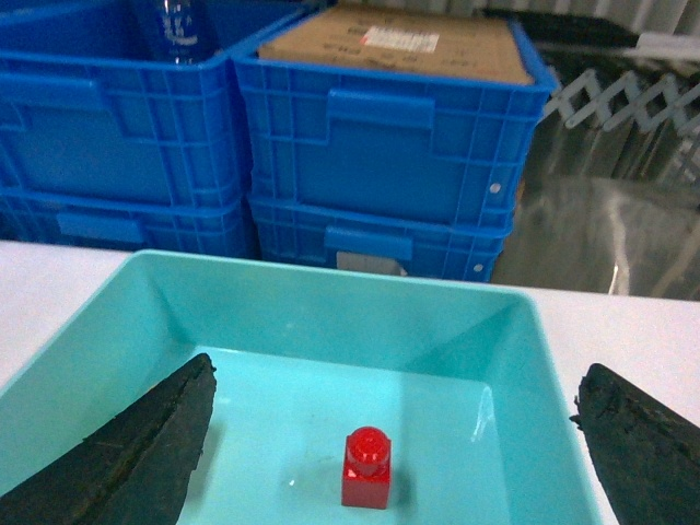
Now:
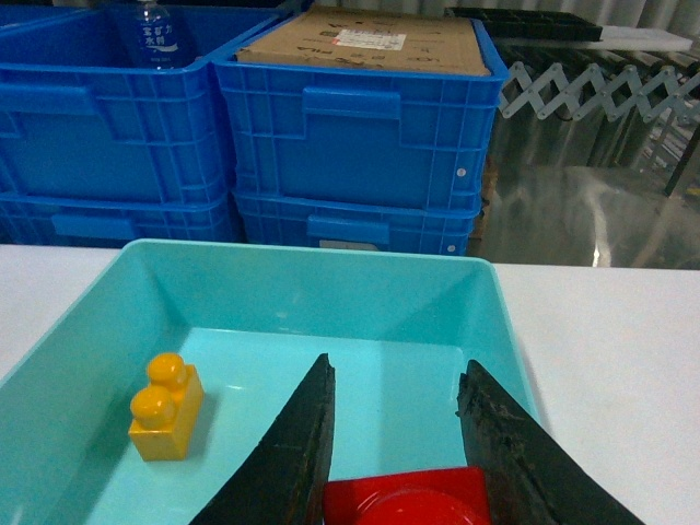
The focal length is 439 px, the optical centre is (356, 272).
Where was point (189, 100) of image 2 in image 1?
[205, 98]
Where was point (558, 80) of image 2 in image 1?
[590, 87]
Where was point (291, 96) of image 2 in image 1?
[315, 98]
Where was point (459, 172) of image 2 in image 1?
[493, 187]
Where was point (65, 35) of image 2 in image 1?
[80, 23]
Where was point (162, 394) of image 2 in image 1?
hidden
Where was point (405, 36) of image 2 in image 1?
[438, 37]
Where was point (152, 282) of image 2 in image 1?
[156, 297]
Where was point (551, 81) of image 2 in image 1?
[583, 88]
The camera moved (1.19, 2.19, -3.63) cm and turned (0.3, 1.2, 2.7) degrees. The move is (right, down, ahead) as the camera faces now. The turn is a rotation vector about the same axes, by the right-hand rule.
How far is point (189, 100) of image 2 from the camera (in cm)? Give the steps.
In image 1: (205, 98)
Lens distortion: small
Without the rotation = (205, 98) rotated by (-0.3, -1.2, -2.7) degrees = (187, 107)
Shift in y = 107 - 100 = 7 px, too small to triangulate
Depth ≈ 46.3 cm
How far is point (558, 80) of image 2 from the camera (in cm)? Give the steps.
In image 1: (590, 87)
Lens distortion: small
Without the rotation = (590, 87) rotated by (-0.3, -1.2, -2.7) degrees = (569, 81)
Shift in x = 569 - 558 = 11 px
Pixels from centre = 569 - 356 = 213 px
Depth = (focal length * move right - pixels from centre * move ahead) / shift = (439 * 1.19 - 213 * (-3.63)) / 11 = (522.41 - (-773.19)) / 11 = 1295.6 / 11 = 117.8 cm
